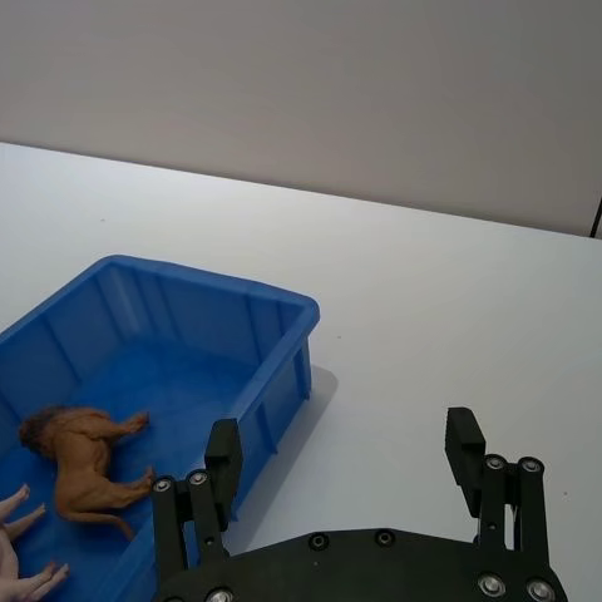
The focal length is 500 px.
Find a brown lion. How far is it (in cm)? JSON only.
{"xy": [75, 438], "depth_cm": 28.2}
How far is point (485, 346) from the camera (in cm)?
36.9
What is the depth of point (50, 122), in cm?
70.8
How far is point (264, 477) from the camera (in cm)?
29.6
